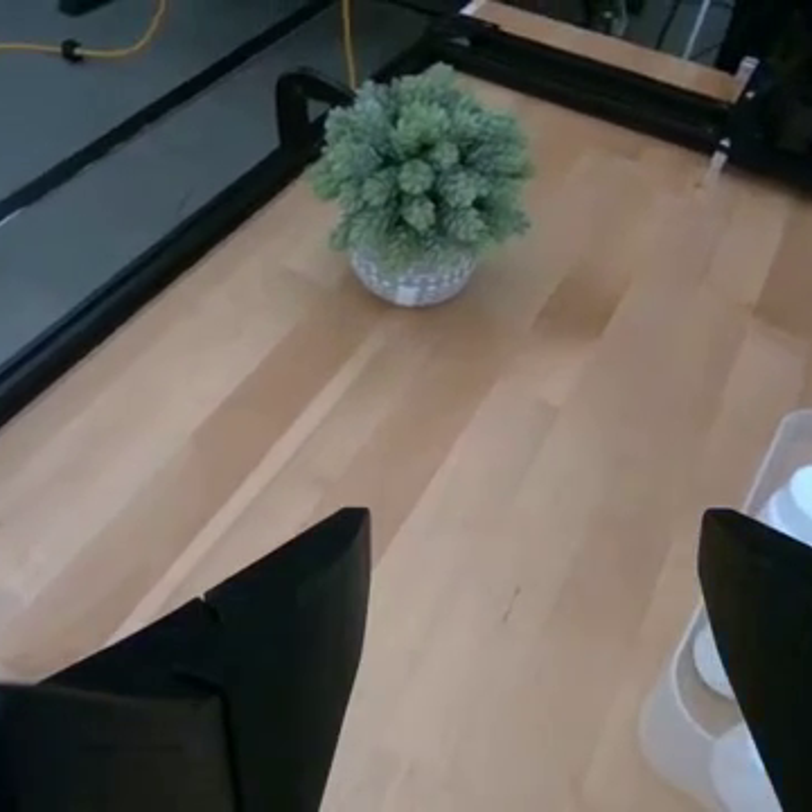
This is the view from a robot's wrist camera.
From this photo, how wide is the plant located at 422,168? 141mm
